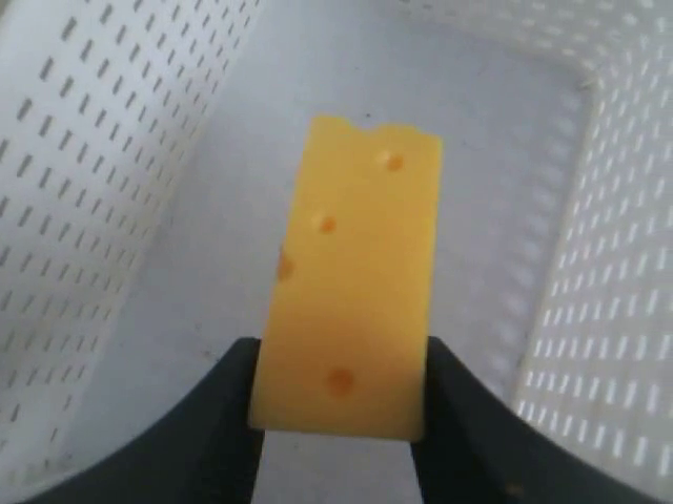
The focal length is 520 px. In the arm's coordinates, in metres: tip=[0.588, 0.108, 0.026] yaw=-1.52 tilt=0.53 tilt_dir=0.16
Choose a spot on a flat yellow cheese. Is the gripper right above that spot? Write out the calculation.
Flat yellow cheese: at (357, 243)
Where the gripper would land: (341, 377)
Offset right in the image ~ 0.003 m
Offset up in the image ~ 0.028 m
Image right, in the arm's axes = (cos(yaw), sin(yaw)) = (cos(-1.52), sin(-1.52)) = (0.051, -0.999)
Image up, in the arm's axes = (-sin(yaw), cos(yaw)) = (0.999, 0.051)
Move = offset right * image right + offset up * image up = 0.003 * (0.051, -0.999) + 0.028 * (0.999, 0.051) = (0.028, -0.002) m
New position = tip + move = (0.588, 0.108) + (0.028, -0.002) = (0.616, 0.106) m
Distance to move = sqrt(0.028**2 + (-0.002)**2) = 0.028 m
Lined up (within 0.02 m)? 0.028 >= 0.02, so no
